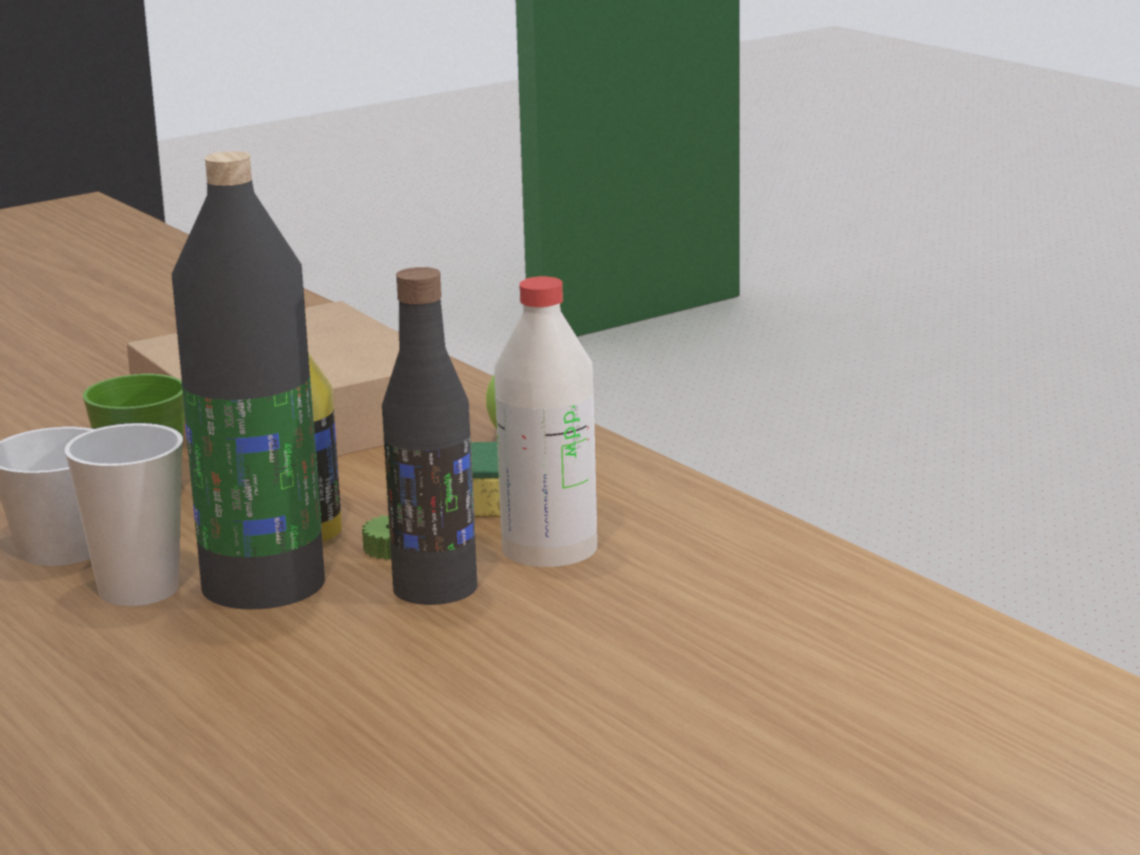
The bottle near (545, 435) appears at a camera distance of 156 centimetres.
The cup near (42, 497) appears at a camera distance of 160 centimetres.
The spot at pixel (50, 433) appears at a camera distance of 167 centimetres.
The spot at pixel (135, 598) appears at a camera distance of 156 centimetres.
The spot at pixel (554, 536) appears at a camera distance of 159 centimetres.
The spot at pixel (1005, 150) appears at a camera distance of 611 centimetres.
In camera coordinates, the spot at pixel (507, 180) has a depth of 595 centimetres.
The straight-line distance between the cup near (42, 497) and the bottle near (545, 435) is 37 centimetres.
